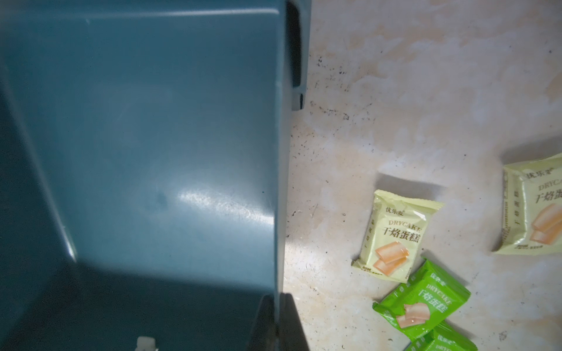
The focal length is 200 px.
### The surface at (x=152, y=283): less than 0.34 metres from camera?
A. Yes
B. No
A

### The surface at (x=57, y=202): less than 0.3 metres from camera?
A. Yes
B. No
A

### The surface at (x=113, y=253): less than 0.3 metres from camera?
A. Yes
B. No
A

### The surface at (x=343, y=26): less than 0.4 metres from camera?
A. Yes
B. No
A

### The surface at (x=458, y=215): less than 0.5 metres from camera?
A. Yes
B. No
A

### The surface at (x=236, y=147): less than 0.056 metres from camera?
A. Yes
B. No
B

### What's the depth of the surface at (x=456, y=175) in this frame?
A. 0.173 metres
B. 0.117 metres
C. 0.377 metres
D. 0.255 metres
A

